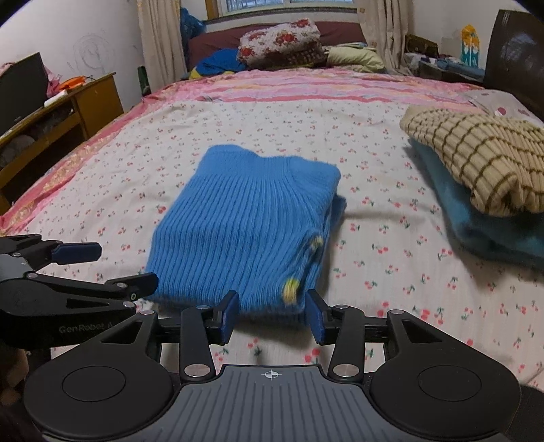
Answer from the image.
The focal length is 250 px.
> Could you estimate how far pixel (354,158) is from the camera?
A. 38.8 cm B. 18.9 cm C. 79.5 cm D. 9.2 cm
A. 38.8 cm
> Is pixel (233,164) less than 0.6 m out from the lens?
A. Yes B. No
A. Yes
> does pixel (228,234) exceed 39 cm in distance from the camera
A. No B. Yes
A. No
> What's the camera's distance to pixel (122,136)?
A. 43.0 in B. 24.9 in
B. 24.9 in
